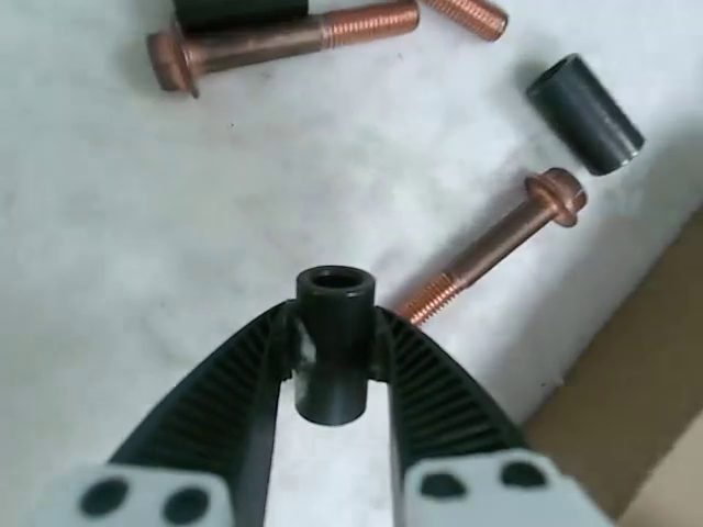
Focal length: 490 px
estimated depth of the surface at (221, 451) = 0.09 m
lens-to-surface at (512, 432) distance = 0.09 m
distance camera to the surface at (650, 103) = 0.18 m
the surface at (14, 80) z-depth = 0.15 m
the surface at (18, 300) camera depth = 0.15 m
